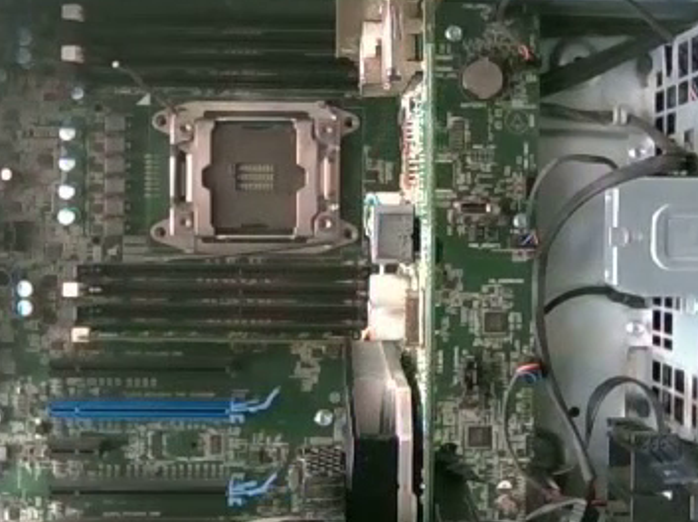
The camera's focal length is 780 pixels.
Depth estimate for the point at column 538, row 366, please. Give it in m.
0.384 m.

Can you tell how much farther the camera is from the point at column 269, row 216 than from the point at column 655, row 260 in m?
0.071 m.

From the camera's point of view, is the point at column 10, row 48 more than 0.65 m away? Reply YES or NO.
NO.

